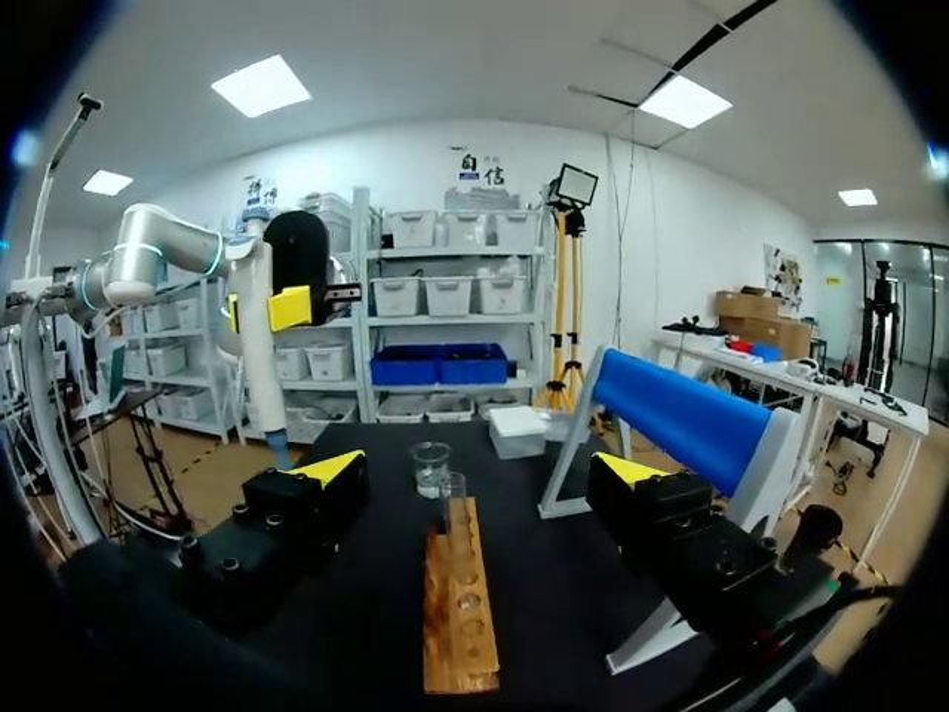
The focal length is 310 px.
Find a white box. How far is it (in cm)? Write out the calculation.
Position in the image: (447, 292)
Edges: (427, 295), (470, 295)
Apparent size = 470 - 427 = 43 px
Physical size ~ 25.1 cm
Depth = focal length * physical size / apparent size = 310 * 25.1 / 43 = 181.0 cm
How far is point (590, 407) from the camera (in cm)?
40.0
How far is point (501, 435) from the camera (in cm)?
61.2
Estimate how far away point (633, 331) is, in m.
2.59
